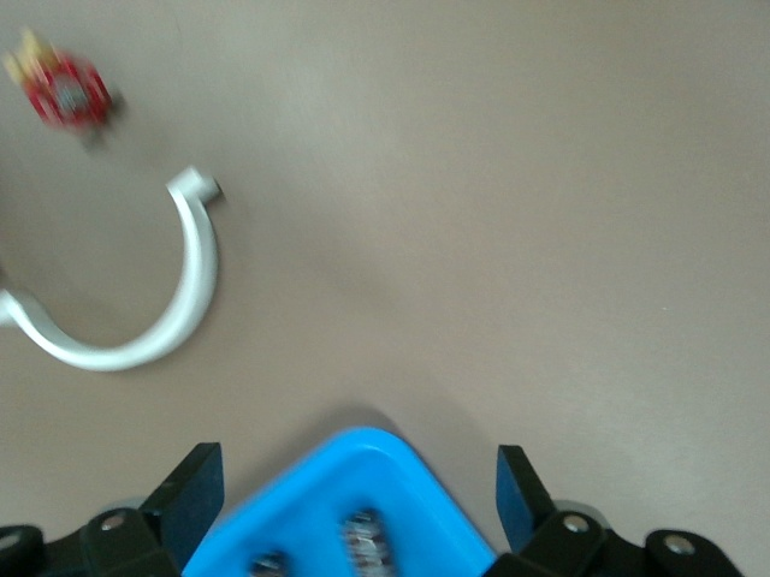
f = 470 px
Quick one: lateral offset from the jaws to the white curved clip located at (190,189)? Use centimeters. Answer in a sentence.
I need to move sideways to line up with the white curved clip located at (190,189), and the move is 13 centimeters to the left.
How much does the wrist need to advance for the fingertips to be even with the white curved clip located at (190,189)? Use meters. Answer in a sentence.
Along the tool axis, the white curved clip located at (190,189) sits beyond the tool tip by 0.18 meters.
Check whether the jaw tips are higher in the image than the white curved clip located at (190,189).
No.
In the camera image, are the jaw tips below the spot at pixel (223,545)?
No.
